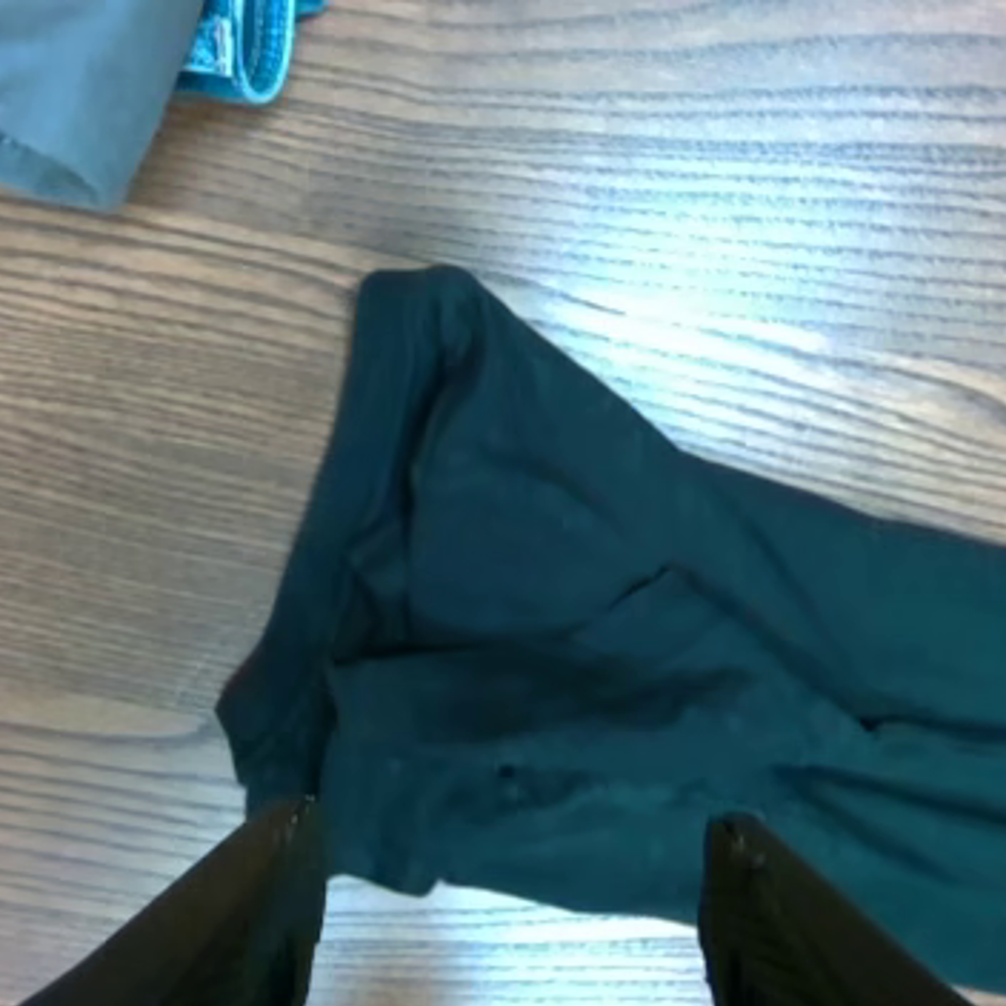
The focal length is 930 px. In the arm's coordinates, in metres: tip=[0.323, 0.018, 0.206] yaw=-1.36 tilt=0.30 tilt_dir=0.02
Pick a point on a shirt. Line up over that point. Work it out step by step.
Shirt: at (750, 658)
Where the gripper would land: (481, 520)
Gap right in the image ≈ 0.088 m
Gap up in the image ≈ -0.046 m
Image right, in the arm's axes = (cos(yaw), sin(yaw)) = (cos(-1.36), sin(-1.36)) = (0.209, -0.978)
Image up, in the arm's axes = (-sin(yaw), cos(yaw)) = (0.978, 0.209)
Move = gap right × image right + gap up × image up = 0.088 × (0.209, -0.978) + (-0.046) × (0.978, 0.209) = (-0.027, -0.096) m
New position = tip + move = (0.323, 0.018) + (-0.027, -0.096) = (0.296, -0.078) m
Length of the move = √((-0.027)² + (-0.096)²) = 0.100 m
Lined up already (within 0.02 m)? 0.100 ≥ 0.02, so no
